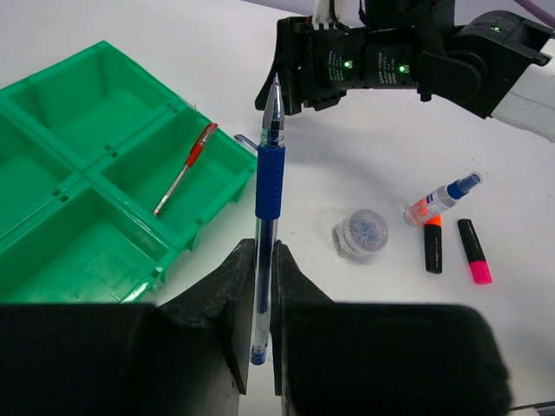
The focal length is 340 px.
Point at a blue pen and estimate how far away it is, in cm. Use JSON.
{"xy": [272, 146], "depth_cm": 12.3}
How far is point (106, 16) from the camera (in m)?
0.514
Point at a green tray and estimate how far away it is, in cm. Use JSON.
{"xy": [85, 251], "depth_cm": 36.9}
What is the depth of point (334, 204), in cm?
49.8
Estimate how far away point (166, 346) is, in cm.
3.8
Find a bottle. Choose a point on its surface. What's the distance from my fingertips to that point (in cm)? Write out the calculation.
Where the fingertips would meet: pixel (263, 249), depth ≈ 14.9 cm
Bottle: pixel (446, 197), depth ≈ 45.1 cm
Ahead = object depth − fingertip depth = 45.1 − 14.9 = 30.2 cm
Right of the fingertips ≈ 23.1 cm
Down from the fingertips ≈ -3.5 cm
Distance = √(ahead² + right² + down²) = √(30.2² + 23.1² + (-3.5)²) = 38.2 cm
